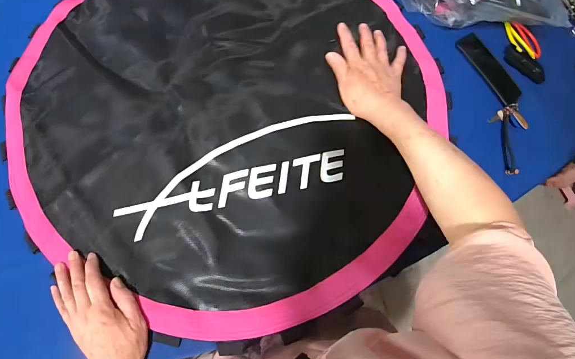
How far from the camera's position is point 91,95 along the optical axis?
45.9 cm

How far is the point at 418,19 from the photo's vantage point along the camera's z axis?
2.014 ft

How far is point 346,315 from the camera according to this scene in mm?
540

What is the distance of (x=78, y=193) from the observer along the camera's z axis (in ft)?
1.374

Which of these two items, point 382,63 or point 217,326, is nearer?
point 217,326

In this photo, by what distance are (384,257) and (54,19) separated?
0.686 metres

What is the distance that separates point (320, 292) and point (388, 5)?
1.735 ft

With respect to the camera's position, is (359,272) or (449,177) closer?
(449,177)

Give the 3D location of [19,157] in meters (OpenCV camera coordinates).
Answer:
(-0.402, -0.027, 0.409)

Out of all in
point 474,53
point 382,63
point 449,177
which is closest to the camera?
point 449,177

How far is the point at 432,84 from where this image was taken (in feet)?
1.770

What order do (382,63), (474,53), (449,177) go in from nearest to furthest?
(449,177) < (382,63) < (474,53)

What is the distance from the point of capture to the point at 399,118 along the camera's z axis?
44.2 centimetres

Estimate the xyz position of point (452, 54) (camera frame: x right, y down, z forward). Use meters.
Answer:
(0.318, -0.233, 0.579)

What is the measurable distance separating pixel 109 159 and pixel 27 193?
144 mm

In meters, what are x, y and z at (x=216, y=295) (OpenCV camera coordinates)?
(-0.088, 0.148, 0.417)

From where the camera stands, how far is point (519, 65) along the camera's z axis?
23.84 inches

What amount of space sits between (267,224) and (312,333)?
173 millimetres

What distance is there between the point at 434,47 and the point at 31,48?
74.1 cm

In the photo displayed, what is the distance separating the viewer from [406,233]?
453mm

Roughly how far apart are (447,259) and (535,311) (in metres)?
0.129

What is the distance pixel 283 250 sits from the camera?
0.438 m
